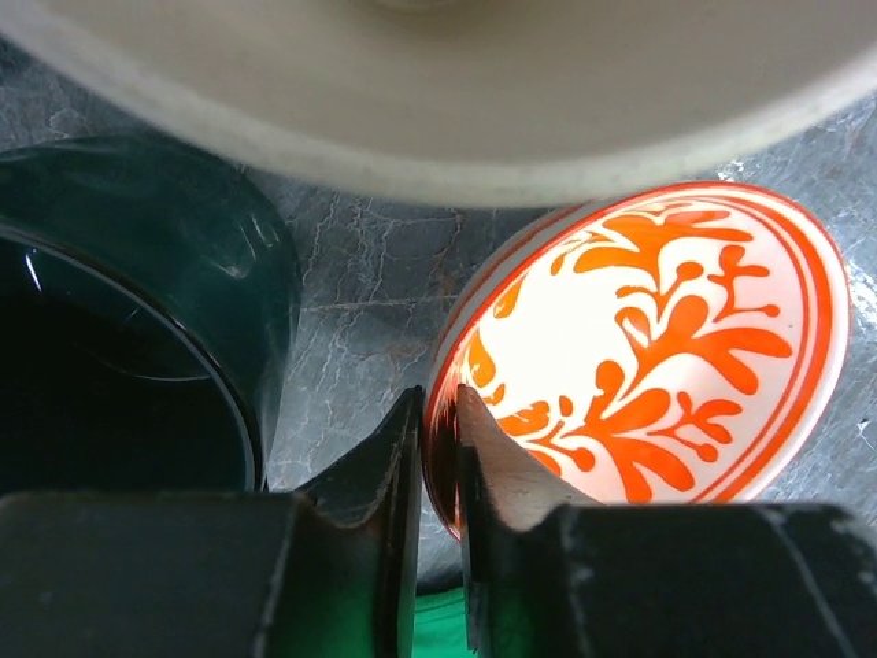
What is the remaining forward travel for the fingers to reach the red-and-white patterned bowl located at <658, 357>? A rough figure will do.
2 cm
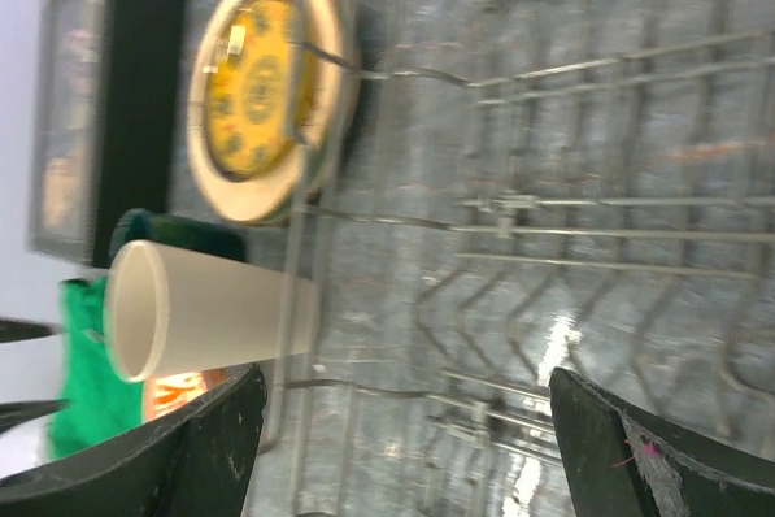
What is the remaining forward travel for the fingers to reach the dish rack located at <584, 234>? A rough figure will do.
11 cm
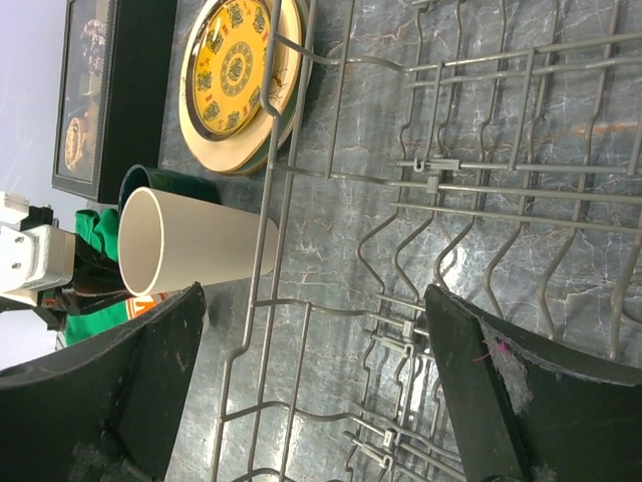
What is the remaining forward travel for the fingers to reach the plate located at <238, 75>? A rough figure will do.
31 cm
